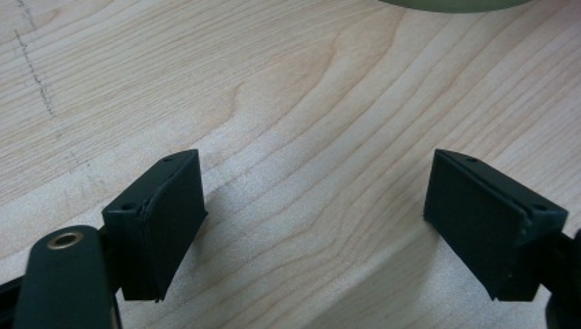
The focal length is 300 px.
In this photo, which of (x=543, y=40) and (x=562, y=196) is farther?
(x=543, y=40)

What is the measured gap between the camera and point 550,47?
0.138 m

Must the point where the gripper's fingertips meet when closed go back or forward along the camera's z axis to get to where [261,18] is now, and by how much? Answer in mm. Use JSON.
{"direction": "forward", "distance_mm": 33}

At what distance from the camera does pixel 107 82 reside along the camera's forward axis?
0.422 ft

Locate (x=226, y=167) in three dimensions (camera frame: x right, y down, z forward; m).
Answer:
(-0.024, 0.001, 0.111)

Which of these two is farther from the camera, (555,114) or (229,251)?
(555,114)

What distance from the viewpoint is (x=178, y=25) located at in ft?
0.474

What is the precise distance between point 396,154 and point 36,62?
6.40 inches

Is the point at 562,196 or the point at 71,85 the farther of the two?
the point at 71,85

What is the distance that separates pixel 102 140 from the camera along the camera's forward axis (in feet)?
0.380

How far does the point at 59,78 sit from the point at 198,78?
61 millimetres

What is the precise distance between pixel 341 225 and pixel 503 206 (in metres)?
0.049

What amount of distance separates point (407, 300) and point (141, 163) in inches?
4.06

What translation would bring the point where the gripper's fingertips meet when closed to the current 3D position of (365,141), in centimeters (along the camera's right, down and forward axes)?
(1.9, -1.6, 0.2)

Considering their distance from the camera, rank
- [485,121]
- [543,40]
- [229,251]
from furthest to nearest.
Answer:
[543,40] > [485,121] > [229,251]

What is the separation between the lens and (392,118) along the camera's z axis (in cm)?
12.0

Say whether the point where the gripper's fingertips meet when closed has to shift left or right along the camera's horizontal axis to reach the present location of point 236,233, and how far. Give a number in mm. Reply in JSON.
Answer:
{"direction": "left", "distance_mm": 28}

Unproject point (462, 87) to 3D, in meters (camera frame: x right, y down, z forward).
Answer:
(0.074, -0.033, 0.127)

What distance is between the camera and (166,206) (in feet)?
0.219

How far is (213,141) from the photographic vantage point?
0.379 ft

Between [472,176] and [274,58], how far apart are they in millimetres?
96

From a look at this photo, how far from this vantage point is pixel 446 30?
0.467ft

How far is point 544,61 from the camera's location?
13.4 cm

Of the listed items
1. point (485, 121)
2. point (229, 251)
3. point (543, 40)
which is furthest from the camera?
point (543, 40)

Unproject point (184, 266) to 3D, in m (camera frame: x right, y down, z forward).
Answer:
(-0.034, 0.033, 0.095)

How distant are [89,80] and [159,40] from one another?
1.40 inches

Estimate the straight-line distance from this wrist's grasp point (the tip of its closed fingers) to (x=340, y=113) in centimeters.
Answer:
3.1
